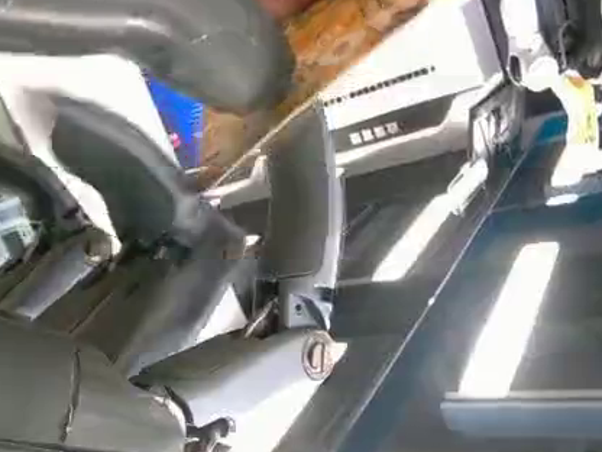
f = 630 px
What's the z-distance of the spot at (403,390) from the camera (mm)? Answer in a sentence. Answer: Measured from the camera, the spot at (403,390) is 2692 mm away.
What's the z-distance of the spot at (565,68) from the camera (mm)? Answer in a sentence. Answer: Measured from the camera, the spot at (565,68) is 1777 mm away.
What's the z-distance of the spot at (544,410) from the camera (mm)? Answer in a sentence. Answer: Measured from the camera, the spot at (544,410) is 2223 mm away.
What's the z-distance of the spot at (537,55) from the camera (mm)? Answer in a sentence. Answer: Measured from the camera, the spot at (537,55) is 1731 mm away.
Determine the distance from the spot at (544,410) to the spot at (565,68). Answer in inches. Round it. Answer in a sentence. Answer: Measured point to point, the spot at (544,410) and the spot at (565,68) are 46 in apart.
